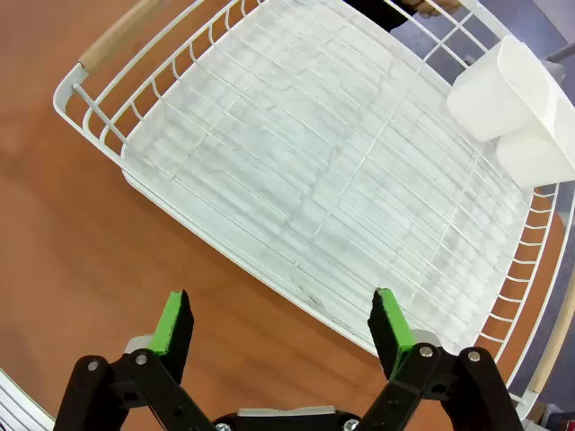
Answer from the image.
Q: i need the depth for the point at <380, 373>
Measure in centimetres. Just the number.
A: 31.2
Q: I need to know which is nearer the camera, the wooden handle at <121, 32> or the point at <476, 373>.
A: point at <476, 373>
Q: If I drew a straight line from the white cup at <503, 91> to the wooden handle at <121, 32>, how long would it be, in centimetres? Just the number.
A: 37.0
Q: From this vantage point, how far off is the white cup at <503, 91>, in centimetres? Just the number.
A: 26.8
Q: How far is the point at <309, 128> from where the picture was taken, in centimetres? Just the number.
A: 32.1
Q: How far is the point at <235, 148> away from the point at <529, 203>, in centimetres? Just the number.
A: 40.5
